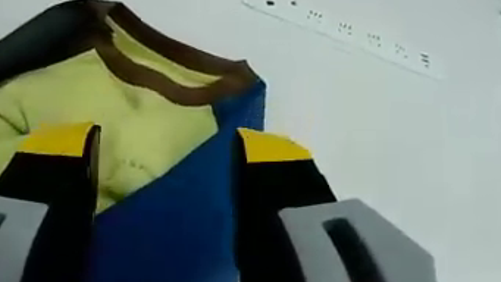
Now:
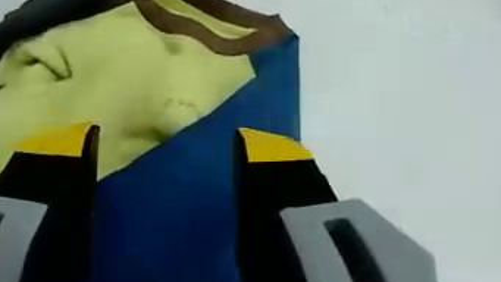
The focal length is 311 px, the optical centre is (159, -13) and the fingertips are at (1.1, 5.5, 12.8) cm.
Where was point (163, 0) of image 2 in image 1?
[126, 47]
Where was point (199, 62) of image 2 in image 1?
[159, 115]
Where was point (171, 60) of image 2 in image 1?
[131, 114]
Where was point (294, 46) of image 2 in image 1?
[260, 95]
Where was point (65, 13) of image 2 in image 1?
[32, 57]
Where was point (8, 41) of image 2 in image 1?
out of view
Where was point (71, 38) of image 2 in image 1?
[30, 90]
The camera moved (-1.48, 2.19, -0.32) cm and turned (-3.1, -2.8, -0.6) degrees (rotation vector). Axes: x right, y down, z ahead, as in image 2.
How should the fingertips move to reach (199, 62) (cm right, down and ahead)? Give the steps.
Match in image 1: (159, 115)
Lens distortion: too large to triangulate
Depth ≈ 22.3 cm
Right of the camera = (x - centre x) · depth / focal length = (199 - 159) · 22.3 / 311 = 2.9 cm
Down from the camera = (y - centre y) · depth / focal length = (62 - (-13)) · 22.3 / 311 = 5.4 cm
From the fingertips = (right, down, depth) - fingertips = (2.9, 5.4, 22.3) - (1.1, 5.5, 12.8) = (1.8, -0.1, 9.5) cm
If I closed now, would that point be between the fingertips? no
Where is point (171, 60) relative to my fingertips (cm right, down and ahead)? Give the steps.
Match in image 1: (131, 114)
Lens distortion: too large to triangulate
Depth ≈ 22.1 cm
Right of the camera = (x - centre x) · depth / focal length = (171 - 159) · 22.1 / 311 = 0.9 cm
Down from the camera = (y - centre y) · depth / focal length = (60 - (-13)) · 22.1 / 311 = 5.2 cm
From the fingertips = (right, down, depth) - fingertips = (0.9, 5.2, 22.1) - (1.1, 5.5, 12.8) = (-0.2, -0.3, 9.3) cm
If I closed now, would that point be between the fingertips? no
